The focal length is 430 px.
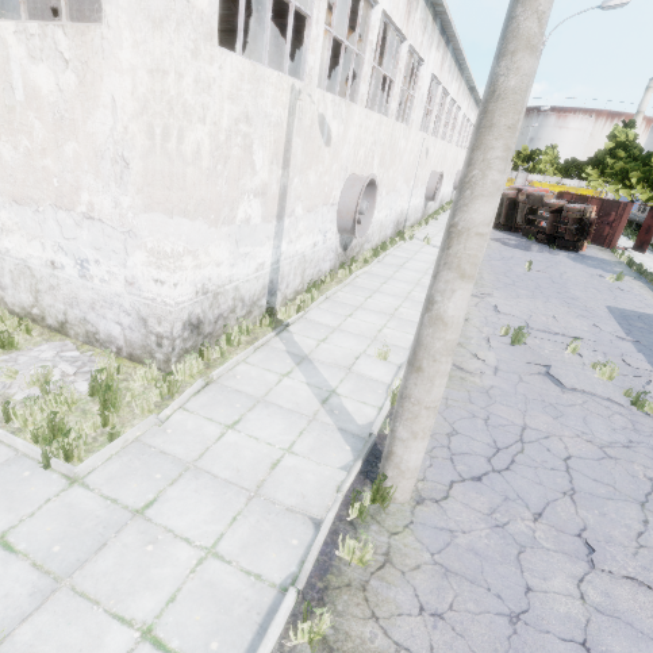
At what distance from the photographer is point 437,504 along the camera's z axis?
5956 millimetres

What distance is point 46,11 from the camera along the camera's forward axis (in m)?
20.9

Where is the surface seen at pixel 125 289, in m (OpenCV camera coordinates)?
(-3.64, -0.65, 7.53)

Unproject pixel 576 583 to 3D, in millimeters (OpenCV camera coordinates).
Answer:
(2868, 2980, 5192)

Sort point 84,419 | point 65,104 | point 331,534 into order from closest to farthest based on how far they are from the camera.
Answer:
point 331,534 → point 84,419 → point 65,104

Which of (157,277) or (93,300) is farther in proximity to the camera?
(93,300)

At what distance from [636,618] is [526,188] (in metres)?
32.5

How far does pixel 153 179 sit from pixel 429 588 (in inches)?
262

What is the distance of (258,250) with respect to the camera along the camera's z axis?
31.7 ft

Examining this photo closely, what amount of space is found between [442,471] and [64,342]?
7408 mm

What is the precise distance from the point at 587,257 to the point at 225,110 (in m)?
26.2

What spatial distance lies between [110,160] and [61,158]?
1112 millimetres

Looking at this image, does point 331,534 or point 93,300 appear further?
point 93,300

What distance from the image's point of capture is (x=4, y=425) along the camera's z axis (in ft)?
19.3

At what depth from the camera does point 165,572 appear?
4345 mm

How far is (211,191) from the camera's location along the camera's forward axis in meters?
7.44

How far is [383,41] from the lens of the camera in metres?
24.7

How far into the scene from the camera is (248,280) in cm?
957

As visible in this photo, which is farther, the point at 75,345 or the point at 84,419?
the point at 75,345

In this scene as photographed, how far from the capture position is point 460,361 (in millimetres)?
10413

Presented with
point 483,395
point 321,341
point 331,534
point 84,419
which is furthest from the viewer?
point 321,341

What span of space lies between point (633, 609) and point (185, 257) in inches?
298

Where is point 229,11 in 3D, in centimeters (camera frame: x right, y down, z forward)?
(-538, -1709, 2347)
